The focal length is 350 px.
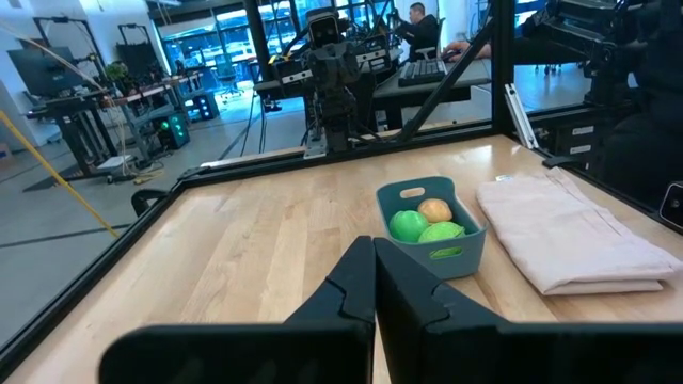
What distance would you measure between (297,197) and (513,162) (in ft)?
1.294

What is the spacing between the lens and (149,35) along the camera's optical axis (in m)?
4.328

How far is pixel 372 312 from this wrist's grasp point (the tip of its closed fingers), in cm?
4.6

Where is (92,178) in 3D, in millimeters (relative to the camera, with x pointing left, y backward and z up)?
(2918, -3958, 193)

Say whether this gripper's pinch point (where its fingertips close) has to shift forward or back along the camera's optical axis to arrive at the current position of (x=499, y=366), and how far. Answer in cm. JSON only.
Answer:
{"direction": "back", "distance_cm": 7.2}

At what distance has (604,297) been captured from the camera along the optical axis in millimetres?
310

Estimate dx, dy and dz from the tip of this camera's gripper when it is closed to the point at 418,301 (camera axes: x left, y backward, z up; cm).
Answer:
(-0.4, 4.3, -0.1)

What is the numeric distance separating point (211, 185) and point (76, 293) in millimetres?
365

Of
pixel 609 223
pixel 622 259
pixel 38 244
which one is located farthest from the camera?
pixel 38 244

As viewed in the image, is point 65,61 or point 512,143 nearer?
point 512,143

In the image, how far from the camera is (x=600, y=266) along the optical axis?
1.056 feet

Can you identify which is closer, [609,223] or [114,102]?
[609,223]

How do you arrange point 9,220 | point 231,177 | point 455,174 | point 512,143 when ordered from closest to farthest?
point 455,174 < point 512,143 < point 231,177 < point 9,220

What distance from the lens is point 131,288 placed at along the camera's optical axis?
1.512 ft

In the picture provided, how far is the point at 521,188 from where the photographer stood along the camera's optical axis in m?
0.495

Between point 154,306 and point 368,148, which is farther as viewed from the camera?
point 368,148

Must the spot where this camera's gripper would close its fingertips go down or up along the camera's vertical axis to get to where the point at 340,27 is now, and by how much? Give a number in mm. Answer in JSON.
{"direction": "up", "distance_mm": 300}

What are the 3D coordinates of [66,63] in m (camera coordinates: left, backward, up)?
(2.788, -3.430, 1.325)

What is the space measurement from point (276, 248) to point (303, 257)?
55 millimetres

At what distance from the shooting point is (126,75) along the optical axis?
3.747m

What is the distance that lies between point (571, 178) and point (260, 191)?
541 mm

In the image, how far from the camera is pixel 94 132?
3.786 metres

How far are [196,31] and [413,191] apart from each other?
4892 millimetres

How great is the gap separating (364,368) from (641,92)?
37.74 inches

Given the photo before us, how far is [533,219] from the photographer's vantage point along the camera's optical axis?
0.425m

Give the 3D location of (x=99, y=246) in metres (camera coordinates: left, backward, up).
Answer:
(1.765, -2.468, -0.372)

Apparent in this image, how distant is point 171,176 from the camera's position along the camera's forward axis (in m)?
3.378
